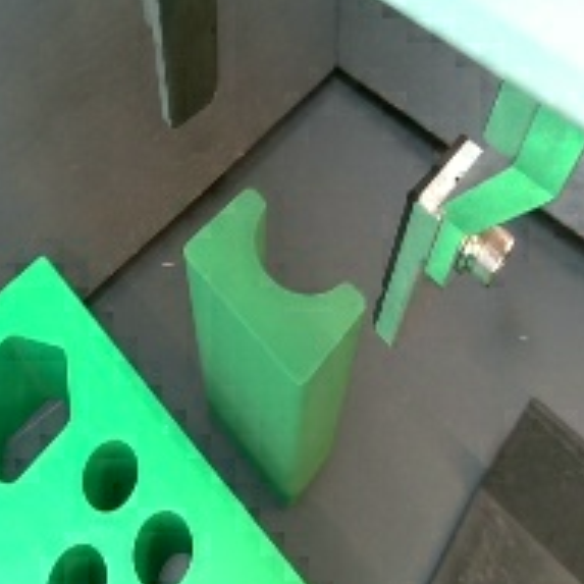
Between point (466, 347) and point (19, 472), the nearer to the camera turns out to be point (19, 472).
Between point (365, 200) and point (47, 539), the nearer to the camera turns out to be point (47, 539).
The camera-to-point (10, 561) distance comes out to 6.5 inches.
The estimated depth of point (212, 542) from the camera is 6.9 inches.
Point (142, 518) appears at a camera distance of 7.0 inches.
